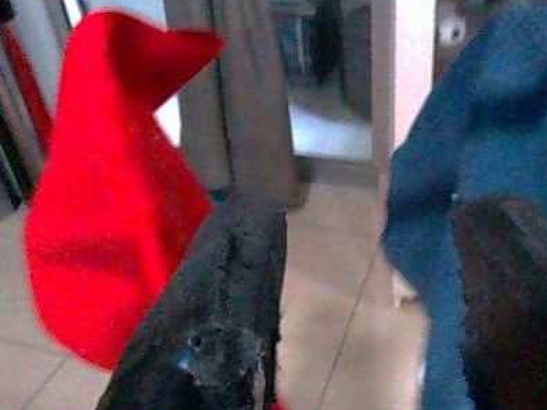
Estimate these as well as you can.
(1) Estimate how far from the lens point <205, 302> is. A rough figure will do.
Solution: About 7 centimeters.
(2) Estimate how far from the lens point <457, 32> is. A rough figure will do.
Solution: About 84 centimeters.
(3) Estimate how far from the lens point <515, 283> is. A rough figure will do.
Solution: About 7 centimeters.
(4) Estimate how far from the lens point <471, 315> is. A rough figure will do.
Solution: About 9 centimeters.
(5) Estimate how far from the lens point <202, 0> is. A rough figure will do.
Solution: About 108 centimeters.
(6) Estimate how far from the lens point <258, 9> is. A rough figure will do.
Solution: About 108 centimeters.
